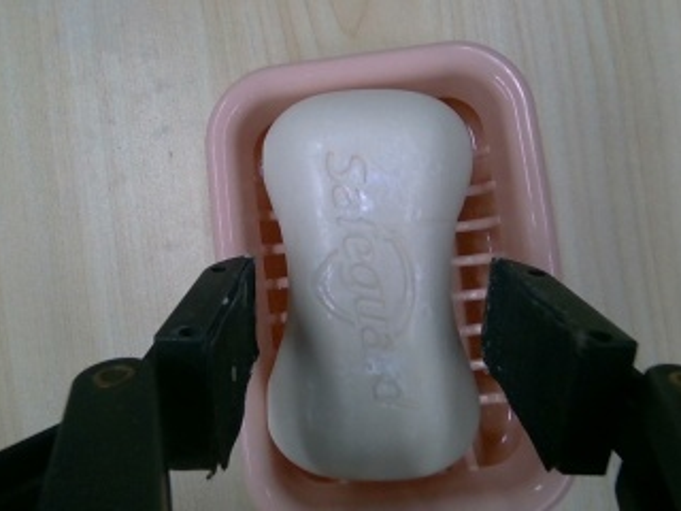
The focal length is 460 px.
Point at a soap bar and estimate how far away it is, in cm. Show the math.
Pixel: (367, 150)
Edges: (367, 90), (374, 479)
Apparent span = sqrt((374 - 367)^2 + (479 - 90)^2) = 389 px
Real span ≈ 9.2 cm
Distance = focal length * real span / apparent span = 460 * 9.2 / 389 = 10.9 cm
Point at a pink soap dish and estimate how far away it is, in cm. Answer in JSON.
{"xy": [499, 480], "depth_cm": 11.9}
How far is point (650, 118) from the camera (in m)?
0.148
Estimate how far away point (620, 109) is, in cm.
14.8
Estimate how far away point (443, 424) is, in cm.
10.3
